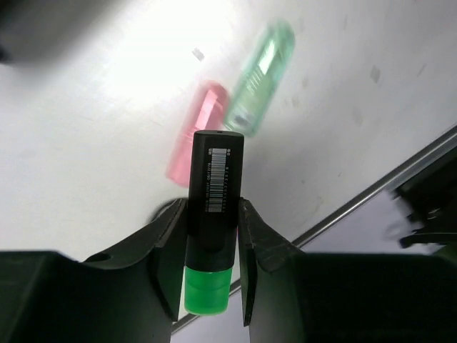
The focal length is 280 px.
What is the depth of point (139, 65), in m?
0.205
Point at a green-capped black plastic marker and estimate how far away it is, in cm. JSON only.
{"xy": [216, 167], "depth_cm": 13.2}
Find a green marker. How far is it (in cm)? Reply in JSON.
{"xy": [255, 87], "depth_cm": 20.8}
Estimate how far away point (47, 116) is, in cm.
21.7
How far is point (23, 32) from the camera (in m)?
0.200
